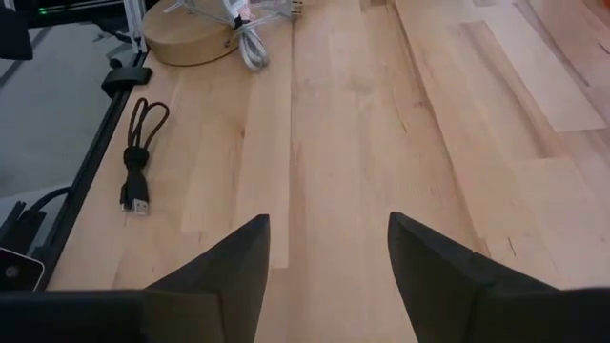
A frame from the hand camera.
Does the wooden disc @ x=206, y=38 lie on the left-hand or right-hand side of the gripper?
That's left.

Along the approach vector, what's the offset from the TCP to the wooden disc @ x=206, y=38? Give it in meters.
Estimated 0.297 m.

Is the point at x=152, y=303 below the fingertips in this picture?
Yes.

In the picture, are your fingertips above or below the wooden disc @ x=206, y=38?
In the picture, the fingertips are below the wooden disc @ x=206, y=38.

